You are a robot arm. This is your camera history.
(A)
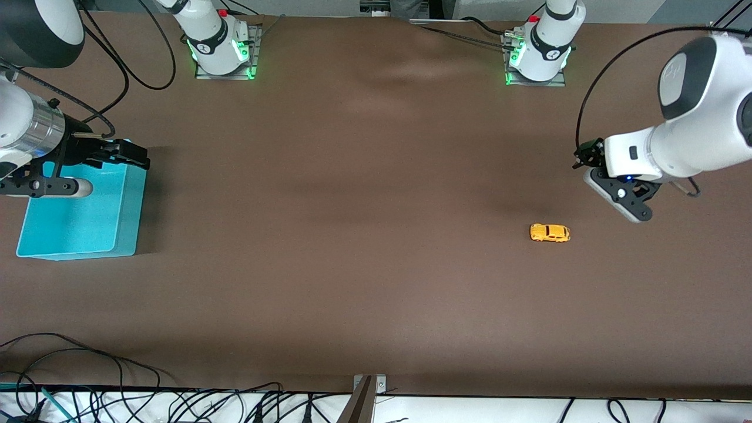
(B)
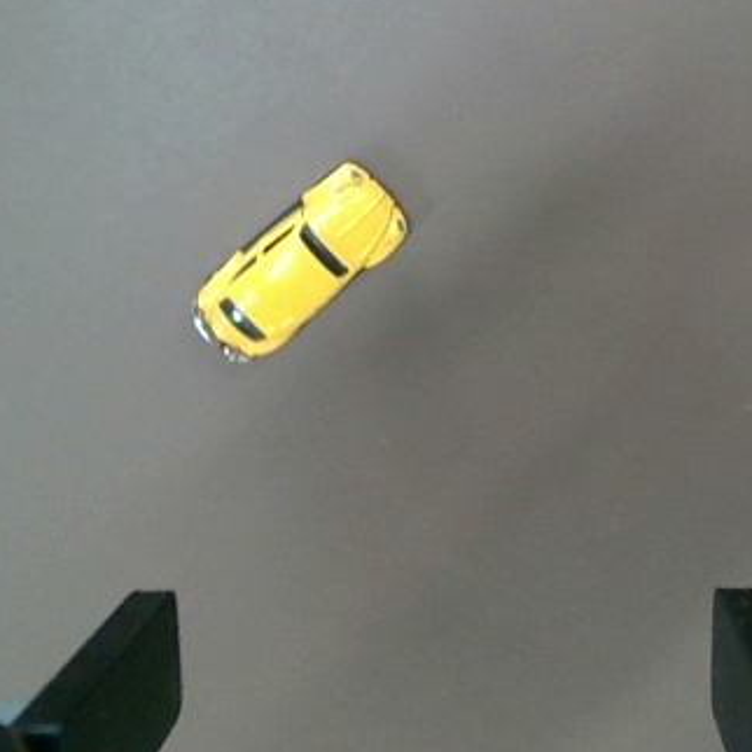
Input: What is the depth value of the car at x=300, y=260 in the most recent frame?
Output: 16.4 inches.
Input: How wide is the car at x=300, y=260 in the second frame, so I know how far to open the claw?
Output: 1.8 inches.
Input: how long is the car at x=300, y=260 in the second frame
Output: 4.4 inches.
